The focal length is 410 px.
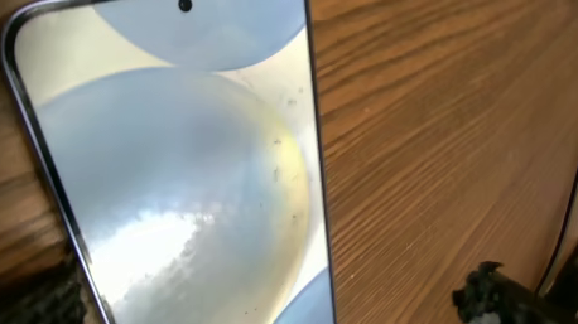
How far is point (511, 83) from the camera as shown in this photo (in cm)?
24.7

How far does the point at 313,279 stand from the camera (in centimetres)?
15.6

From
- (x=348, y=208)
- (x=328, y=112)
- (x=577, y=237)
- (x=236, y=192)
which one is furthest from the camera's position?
(x=577, y=237)

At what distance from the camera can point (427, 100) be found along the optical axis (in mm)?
185

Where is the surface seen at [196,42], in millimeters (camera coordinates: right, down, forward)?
(-23, -29, 97)

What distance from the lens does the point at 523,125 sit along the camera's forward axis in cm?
27.8

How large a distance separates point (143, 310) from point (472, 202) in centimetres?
20.8

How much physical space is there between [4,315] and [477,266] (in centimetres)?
28.2

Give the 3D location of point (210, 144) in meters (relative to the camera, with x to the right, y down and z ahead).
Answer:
(-0.021, -0.005, 0.108)

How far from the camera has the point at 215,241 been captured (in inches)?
4.62

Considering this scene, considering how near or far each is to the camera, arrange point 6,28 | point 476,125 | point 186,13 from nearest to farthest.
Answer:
point 6,28
point 186,13
point 476,125

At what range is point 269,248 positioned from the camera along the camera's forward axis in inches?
5.29

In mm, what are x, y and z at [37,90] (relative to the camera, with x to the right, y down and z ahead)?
(-49, -14, 75)

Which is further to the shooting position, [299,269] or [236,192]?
[299,269]

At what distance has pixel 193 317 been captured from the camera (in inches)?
4.68

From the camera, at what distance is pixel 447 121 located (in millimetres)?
204

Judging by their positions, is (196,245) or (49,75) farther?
(196,245)

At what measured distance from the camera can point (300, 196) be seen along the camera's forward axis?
0.139 m

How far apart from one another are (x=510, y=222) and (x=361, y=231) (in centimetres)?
18.7

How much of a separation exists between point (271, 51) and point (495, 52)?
0.158 m

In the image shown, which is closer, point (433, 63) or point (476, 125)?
point (433, 63)

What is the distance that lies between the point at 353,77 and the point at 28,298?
0.116 metres

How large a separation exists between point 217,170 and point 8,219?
50 mm
